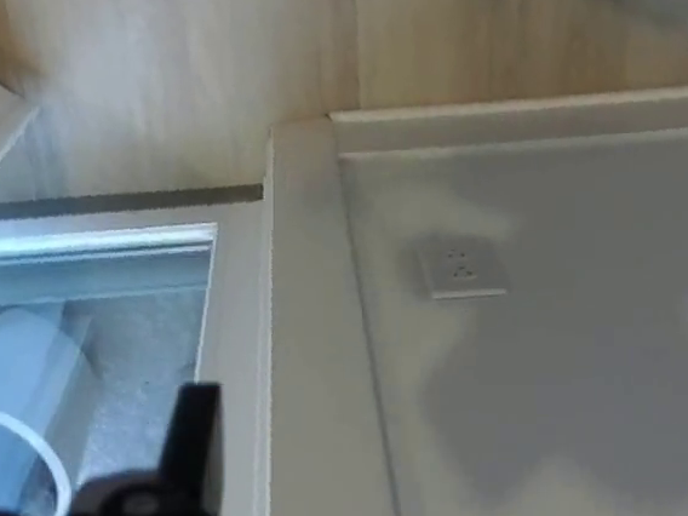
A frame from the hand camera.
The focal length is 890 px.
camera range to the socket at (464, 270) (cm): 86.5
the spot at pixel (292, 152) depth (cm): 115.4
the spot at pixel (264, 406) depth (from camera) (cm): 69.6
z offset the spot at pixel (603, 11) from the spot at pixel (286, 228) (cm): 26.4
